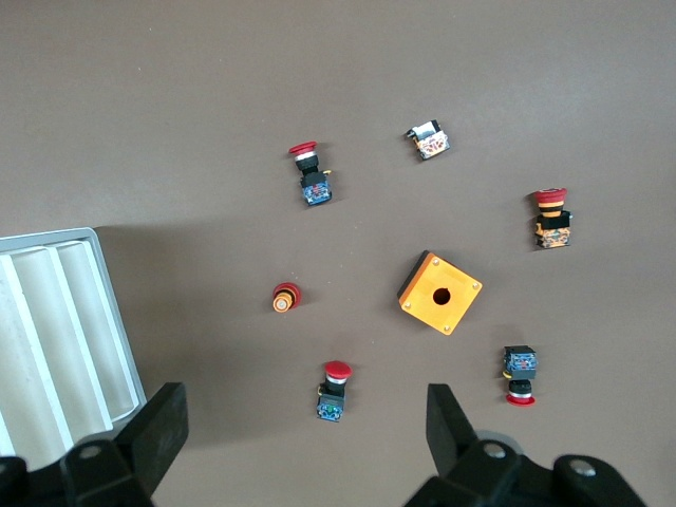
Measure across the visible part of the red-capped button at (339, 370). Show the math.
Real span: about 3.7 cm
Edges: (325, 370), (352, 370)
Span in pixels = 352 - 325 = 27 px
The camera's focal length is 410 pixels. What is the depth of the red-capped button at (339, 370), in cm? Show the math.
Depth = focal length * real span / span in pixels = 410 * 3.7 / 27 = 56.2 cm
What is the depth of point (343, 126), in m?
0.534
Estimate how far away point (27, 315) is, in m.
0.422
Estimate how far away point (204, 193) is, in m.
0.553
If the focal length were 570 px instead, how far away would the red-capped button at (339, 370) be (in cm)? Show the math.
Depth = focal length * real span / span in pixels = 570 * 3.7 / 27 = 78.1 cm
